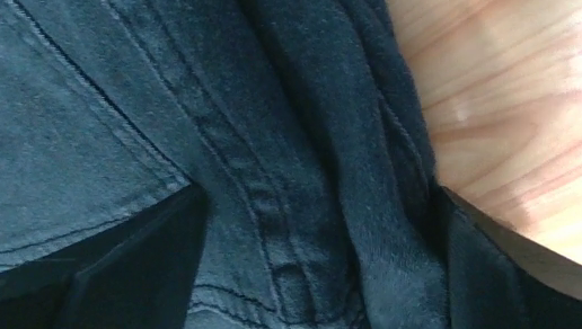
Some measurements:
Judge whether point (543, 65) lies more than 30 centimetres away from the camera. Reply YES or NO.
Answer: NO
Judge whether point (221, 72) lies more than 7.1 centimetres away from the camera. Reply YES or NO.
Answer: YES
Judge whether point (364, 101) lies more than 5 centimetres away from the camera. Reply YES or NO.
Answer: YES
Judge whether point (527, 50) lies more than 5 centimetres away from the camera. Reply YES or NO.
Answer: YES
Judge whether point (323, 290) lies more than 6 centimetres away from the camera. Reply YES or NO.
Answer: YES
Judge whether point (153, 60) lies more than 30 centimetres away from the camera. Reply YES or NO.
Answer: NO
